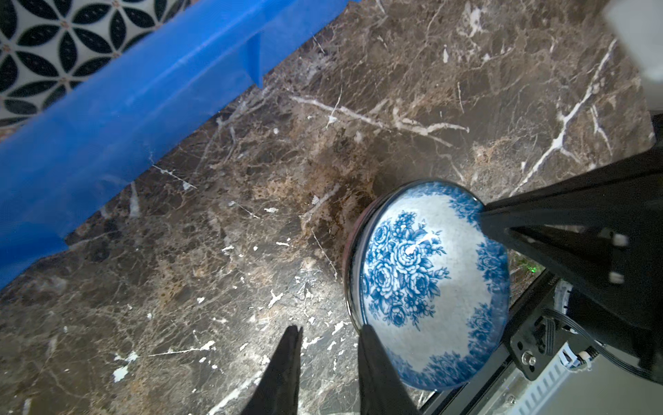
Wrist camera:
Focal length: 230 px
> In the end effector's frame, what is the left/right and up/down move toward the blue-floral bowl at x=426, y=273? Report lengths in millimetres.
right by 80 mm, then down by 38 mm
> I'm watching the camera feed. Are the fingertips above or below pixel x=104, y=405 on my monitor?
above
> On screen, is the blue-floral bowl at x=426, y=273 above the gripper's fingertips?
yes
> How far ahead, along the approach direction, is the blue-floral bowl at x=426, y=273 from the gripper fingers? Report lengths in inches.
about 3.2 in
